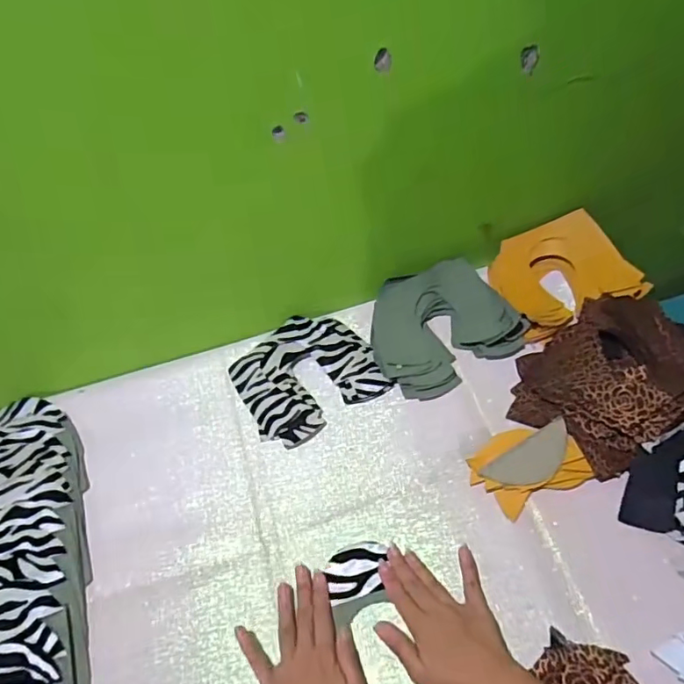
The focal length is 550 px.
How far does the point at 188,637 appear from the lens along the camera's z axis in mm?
503

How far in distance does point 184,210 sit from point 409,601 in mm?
513

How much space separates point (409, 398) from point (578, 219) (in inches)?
12.12

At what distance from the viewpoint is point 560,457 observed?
547 millimetres

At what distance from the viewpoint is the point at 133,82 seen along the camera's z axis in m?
0.666

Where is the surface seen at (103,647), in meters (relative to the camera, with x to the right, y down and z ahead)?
(-0.223, 0.286, 0.506)

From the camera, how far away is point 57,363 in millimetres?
687

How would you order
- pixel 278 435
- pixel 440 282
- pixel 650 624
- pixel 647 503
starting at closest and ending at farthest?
pixel 650 624
pixel 647 503
pixel 278 435
pixel 440 282

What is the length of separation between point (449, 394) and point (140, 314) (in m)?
0.393

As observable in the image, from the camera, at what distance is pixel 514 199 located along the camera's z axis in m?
0.747

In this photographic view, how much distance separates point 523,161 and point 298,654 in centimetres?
63.0

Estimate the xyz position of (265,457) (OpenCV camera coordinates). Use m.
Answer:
(-0.085, 0.129, 0.609)

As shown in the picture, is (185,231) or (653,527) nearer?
(653,527)

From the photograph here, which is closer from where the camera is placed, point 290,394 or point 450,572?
point 450,572

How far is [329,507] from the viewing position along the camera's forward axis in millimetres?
566

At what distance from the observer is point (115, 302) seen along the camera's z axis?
0.680 m

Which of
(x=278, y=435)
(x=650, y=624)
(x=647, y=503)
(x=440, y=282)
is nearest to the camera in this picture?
(x=650, y=624)

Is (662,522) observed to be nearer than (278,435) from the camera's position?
Yes

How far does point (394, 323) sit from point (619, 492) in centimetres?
30.5

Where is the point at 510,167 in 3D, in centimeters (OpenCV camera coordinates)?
(22.2, -22.9, 72.2)

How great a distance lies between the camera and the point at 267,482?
1.943 feet

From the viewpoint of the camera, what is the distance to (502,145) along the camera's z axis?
2.325 ft

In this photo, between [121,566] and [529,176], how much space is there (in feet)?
2.208
